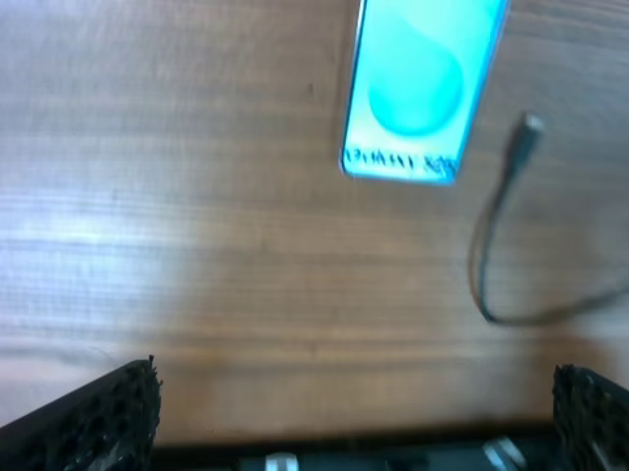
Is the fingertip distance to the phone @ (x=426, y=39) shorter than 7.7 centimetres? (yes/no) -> No.
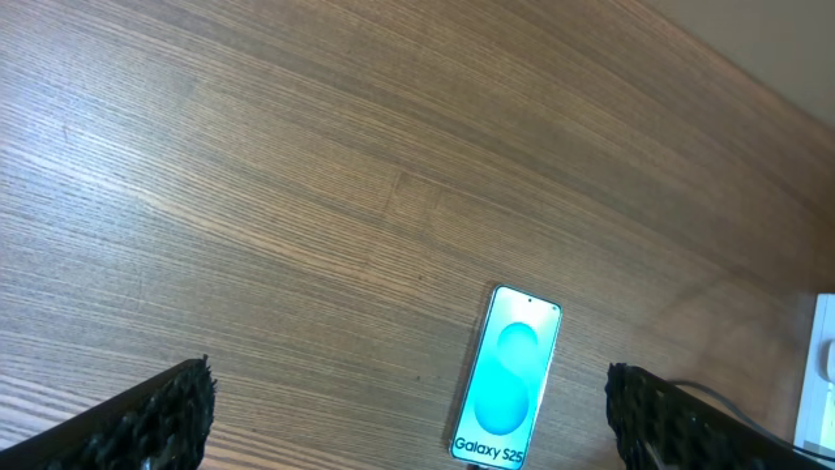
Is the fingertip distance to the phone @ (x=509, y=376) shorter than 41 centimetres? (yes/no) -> Yes.
